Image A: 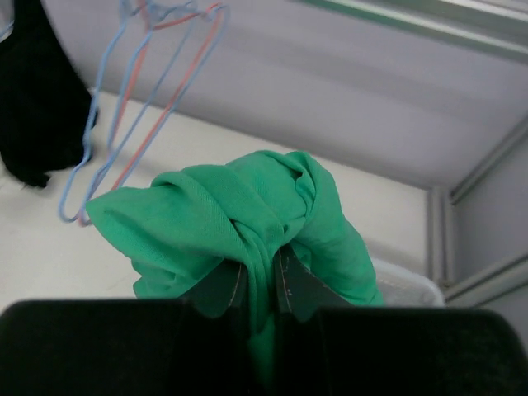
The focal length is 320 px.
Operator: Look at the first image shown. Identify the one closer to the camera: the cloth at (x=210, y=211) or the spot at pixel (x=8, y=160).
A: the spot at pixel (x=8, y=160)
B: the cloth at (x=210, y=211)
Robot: B
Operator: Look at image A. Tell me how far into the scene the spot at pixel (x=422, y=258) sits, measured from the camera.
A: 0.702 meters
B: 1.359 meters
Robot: A
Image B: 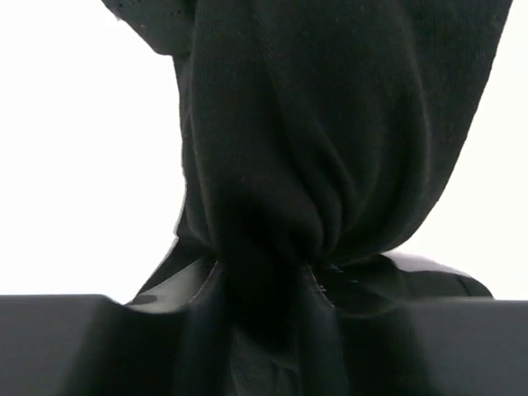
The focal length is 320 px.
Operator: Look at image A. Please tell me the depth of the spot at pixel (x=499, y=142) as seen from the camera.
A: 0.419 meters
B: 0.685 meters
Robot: B
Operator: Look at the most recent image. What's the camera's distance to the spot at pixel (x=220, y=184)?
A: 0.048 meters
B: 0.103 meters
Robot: B
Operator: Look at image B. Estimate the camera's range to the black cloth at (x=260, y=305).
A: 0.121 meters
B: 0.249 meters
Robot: A
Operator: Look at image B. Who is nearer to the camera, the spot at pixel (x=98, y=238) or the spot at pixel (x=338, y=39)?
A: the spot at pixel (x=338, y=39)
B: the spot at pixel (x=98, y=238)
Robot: A
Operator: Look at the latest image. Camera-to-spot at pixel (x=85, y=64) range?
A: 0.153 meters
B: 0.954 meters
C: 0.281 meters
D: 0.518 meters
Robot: A
